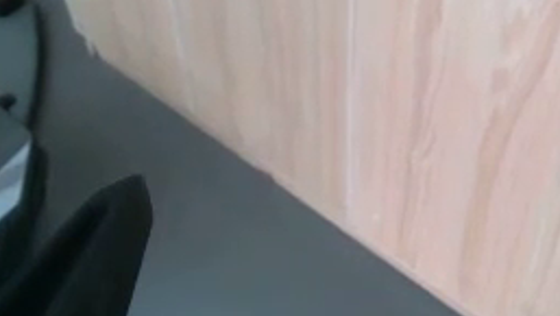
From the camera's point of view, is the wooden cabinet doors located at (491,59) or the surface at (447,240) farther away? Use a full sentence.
Out of the surface at (447,240) and the wooden cabinet doors located at (491,59), the one further from the camera is the surface at (447,240).
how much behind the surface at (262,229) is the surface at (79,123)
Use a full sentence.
Along the optical axis, the surface at (79,123) lies beyond the surface at (262,229) by 191 mm.
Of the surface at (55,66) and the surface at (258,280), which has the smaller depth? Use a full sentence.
Looking at the surface at (55,66) and the surface at (258,280), what sits nearer the lens is the surface at (258,280).
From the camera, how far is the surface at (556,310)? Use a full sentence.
The distance between the lens and the surface at (556,310) is 890 mm.
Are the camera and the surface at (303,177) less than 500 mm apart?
no
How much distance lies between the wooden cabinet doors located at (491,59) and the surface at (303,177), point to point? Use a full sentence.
The actual distance between the wooden cabinet doors located at (491,59) and the surface at (303,177) is close to 456 mm.
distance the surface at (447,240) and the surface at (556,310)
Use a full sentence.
Between the surface at (447,240) and the surface at (556,310), the distance is 173 mm.
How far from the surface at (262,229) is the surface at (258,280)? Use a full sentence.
The distance from the surface at (258,280) to the surface at (262,229) is 95 mm.
